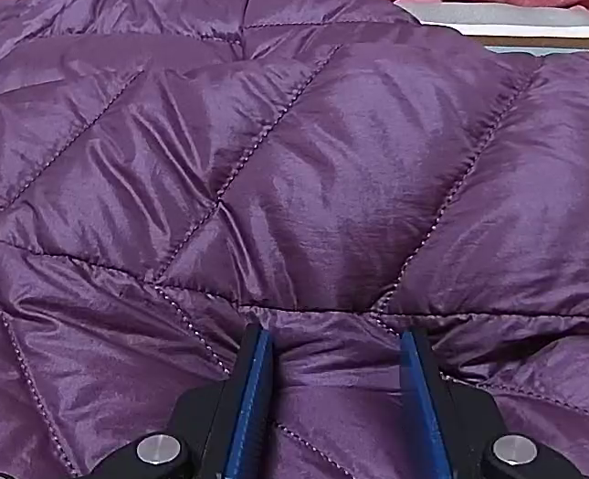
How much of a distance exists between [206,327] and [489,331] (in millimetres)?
61

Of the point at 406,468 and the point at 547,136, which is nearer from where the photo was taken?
the point at 406,468

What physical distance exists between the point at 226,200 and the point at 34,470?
7.5cm

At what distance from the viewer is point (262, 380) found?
10.2 cm

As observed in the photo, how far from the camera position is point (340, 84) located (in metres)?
0.141

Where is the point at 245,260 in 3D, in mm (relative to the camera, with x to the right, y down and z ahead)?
(-11, 5, 125)

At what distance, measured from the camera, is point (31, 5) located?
216 millimetres

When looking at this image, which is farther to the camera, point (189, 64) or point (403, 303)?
point (189, 64)

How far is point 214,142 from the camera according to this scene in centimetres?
14.1

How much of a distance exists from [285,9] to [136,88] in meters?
0.065

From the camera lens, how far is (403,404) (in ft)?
0.339

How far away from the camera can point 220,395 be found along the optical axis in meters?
0.093

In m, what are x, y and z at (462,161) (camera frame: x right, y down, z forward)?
(0.039, -0.018, 0.126)

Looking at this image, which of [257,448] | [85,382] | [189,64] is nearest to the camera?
[257,448]

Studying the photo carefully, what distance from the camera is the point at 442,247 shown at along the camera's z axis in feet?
0.391

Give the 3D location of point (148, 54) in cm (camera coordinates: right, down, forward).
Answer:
(-4.9, -6.0, 17.5)

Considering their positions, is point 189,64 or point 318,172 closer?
point 318,172

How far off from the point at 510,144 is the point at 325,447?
80 mm

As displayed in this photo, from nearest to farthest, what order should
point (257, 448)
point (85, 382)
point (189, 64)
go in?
point (257, 448) < point (85, 382) < point (189, 64)

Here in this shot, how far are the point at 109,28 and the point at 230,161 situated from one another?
0.102 m

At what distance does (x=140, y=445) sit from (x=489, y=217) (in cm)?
8.4

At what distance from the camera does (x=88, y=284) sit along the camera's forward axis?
0.414 feet

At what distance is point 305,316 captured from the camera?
4.74 inches
